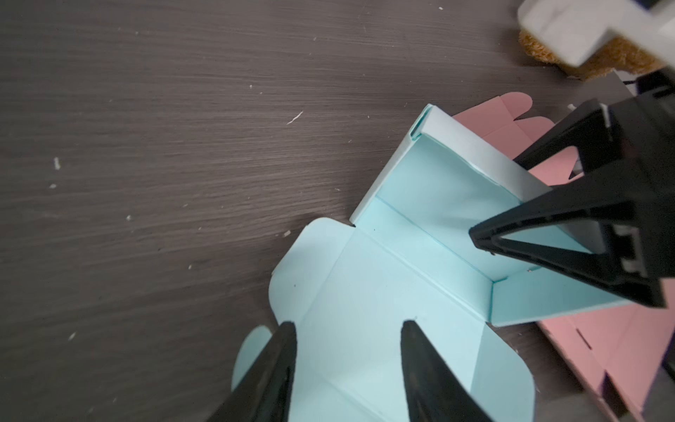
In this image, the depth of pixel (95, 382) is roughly 14.1 cm.
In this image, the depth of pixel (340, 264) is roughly 20.0 cm.
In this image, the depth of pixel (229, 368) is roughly 15.8 cm.
